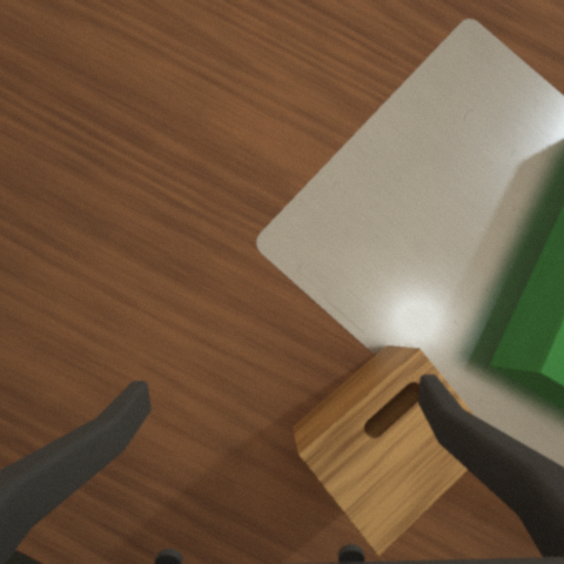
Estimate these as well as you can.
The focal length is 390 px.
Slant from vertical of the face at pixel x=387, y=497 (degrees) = 90
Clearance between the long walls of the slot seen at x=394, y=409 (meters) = 0.010
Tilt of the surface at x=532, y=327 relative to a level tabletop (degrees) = 90
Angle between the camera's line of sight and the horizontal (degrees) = 82
